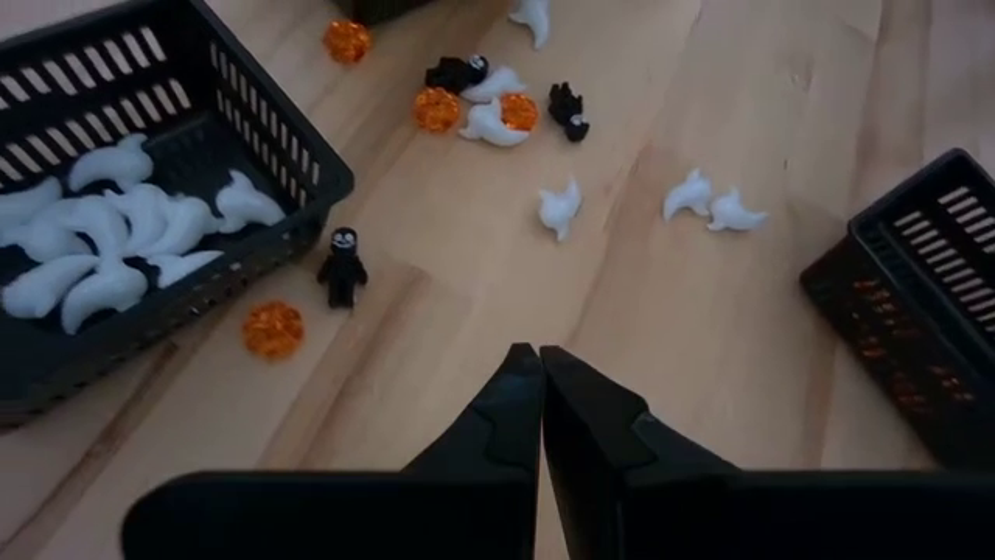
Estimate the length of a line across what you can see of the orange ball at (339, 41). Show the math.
Physical size ≈ 2.4 cm
Edge pixels: (323, 40), (370, 44)
Apparent size = √((370 − 323)² + (44 − 40)²) = 47 px
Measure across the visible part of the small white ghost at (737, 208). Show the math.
Physical size ≈ 2.4 cm
Edge pixels: (736, 187), (738, 229)
Apparent size = √((738 − 736)² + (229 − 187)²) = 42 px
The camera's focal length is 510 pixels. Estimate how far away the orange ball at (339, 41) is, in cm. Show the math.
Distance = focal length × physical size ÷ apparent size = 510 × 2.4 ÷ 47 = 26.0 cm
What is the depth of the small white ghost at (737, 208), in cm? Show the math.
Distance = focal length × physical size ÷ apparent size = 510 × 2.4 ÷ 42 = 29.1 cm
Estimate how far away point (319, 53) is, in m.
0.265
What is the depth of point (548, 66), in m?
0.300
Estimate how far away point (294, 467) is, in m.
0.197
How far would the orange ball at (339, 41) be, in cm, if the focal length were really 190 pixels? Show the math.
Distance = focal length × physical size ÷ apparent size = 190 × 2.4 ÷ 47 = 9.7 cm
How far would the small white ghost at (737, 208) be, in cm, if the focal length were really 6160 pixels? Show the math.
Distance = focal length × physical size ÷ apparent size = 6160 × 2.4 ÷ 42 = 352.0 cm
